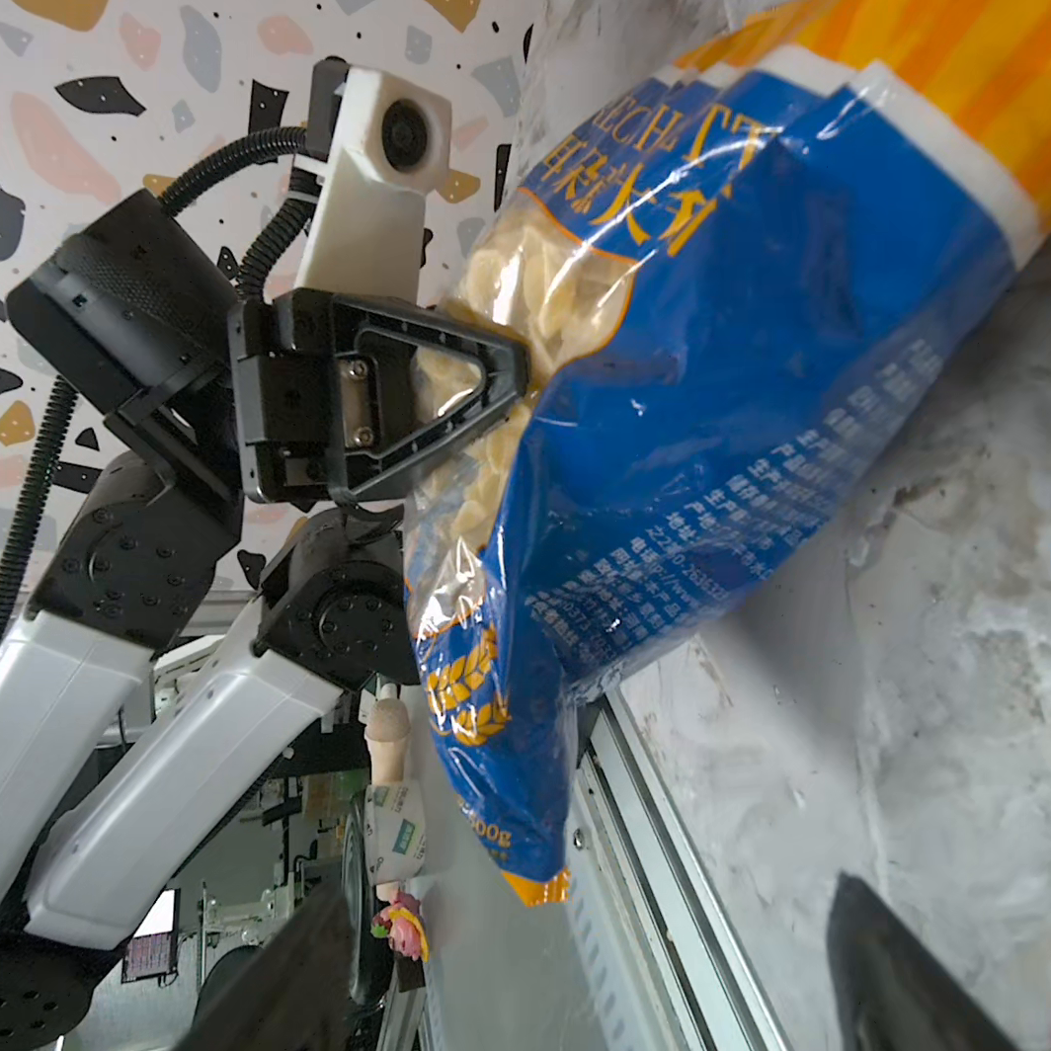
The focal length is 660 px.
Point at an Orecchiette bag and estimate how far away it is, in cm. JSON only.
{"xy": [745, 259], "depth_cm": 12.1}
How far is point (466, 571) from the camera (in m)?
0.16
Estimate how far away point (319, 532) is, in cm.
35.9
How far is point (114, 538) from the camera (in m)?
0.28
